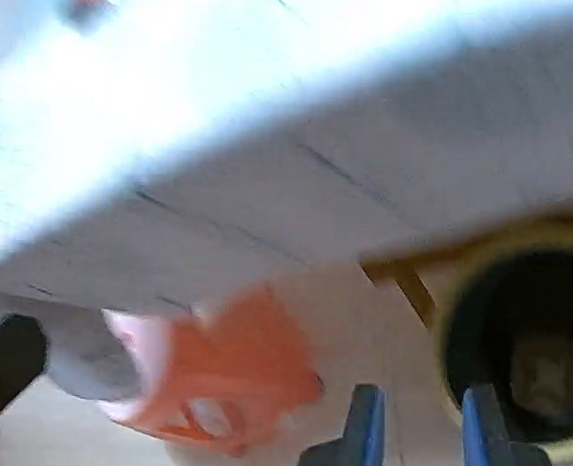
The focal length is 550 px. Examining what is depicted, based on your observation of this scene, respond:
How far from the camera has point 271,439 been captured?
951mm

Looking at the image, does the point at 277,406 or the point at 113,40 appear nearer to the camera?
the point at 113,40

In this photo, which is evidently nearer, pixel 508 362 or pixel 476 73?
pixel 476 73

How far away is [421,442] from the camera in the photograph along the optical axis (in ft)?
2.571

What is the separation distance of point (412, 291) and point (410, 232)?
0.477m

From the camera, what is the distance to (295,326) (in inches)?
38.60

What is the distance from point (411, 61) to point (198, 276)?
0.782 feet

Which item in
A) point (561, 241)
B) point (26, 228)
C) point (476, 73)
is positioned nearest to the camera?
point (476, 73)

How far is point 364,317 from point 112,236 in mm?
667

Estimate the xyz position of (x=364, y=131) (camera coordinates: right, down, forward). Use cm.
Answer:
(3.1, -4.2, 21.8)

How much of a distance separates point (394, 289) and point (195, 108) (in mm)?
708

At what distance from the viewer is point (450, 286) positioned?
57.6 cm

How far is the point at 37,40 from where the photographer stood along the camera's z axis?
464mm

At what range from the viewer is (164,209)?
28.1 cm

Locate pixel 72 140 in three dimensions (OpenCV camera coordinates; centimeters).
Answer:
(-13.8, -5.8, 32.3)

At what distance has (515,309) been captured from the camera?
630 mm

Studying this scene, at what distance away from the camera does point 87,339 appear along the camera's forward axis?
498 millimetres

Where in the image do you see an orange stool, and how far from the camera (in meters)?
(233,384), 0.786 meters
